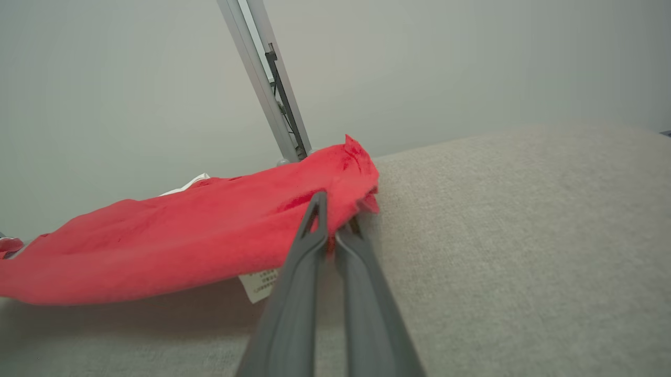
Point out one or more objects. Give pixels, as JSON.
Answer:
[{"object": "white label", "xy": [259, 285]}]

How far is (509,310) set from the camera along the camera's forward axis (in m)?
0.132

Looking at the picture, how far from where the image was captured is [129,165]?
64.9 centimetres

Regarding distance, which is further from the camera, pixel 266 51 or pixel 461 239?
pixel 266 51

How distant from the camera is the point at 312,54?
52.5 centimetres

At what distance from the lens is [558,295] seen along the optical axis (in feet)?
0.434

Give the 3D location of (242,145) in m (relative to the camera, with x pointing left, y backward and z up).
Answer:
(0.227, -0.630, 0.148)

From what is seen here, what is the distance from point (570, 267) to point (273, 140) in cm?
59.6

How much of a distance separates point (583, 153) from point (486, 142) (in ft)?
0.285

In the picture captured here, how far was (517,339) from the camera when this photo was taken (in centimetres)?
12.1

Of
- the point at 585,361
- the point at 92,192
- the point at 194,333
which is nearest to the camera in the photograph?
the point at 585,361

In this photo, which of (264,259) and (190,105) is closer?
(264,259)

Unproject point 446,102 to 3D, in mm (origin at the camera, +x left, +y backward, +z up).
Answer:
(-259, -576, 236)

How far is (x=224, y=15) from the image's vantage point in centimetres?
47.9

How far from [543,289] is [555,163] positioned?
144 millimetres

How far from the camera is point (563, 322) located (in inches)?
4.78

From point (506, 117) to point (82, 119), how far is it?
1.011 meters

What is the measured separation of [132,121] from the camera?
0.584m
